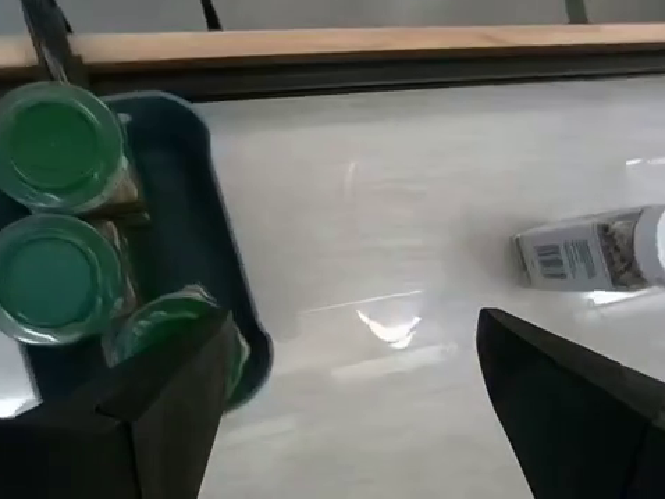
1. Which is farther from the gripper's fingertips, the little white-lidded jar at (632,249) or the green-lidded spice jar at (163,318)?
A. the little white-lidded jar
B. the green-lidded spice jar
A
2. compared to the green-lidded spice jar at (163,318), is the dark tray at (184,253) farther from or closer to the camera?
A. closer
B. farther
B
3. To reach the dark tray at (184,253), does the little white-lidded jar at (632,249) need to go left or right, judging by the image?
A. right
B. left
B
